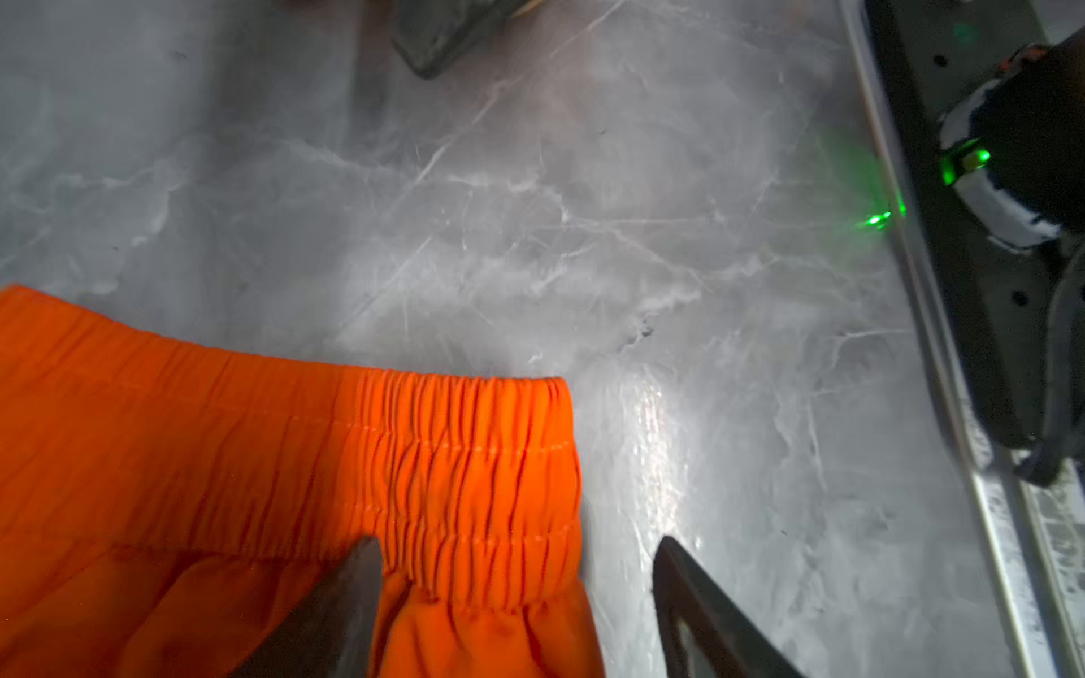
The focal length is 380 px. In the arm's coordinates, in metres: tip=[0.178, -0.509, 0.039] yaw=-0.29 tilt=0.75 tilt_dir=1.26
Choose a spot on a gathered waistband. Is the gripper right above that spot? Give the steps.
Gathered waistband: pixel (469, 458)
Spot straight below the gripper: (516, 554)
Gap right in the image ≈ -0.013 m
Gap up in the image ≈ 0.023 m
Image right, in the arm's axes = (cos(yaw), sin(yaw)) = (cos(-0.29), sin(-0.29)) = (0.958, -0.286)
Image up, in the arm's axes = (-sin(yaw), cos(yaw)) = (0.286, 0.958)
Move = gap right * image right + gap up * image up = -0.013 * (0.958, -0.286) + 0.023 * (0.286, 0.958) = (-0.006, 0.026) m
New position = tip + move = (0.178, -0.509) + (-0.006, 0.026) = (0.172, -0.483) m
Length of the move = sqrt((-0.006)^2 + 0.026^2) = 0.027 m
Lined up (within 0.02 m)? 0.027 >= 0.02, so no
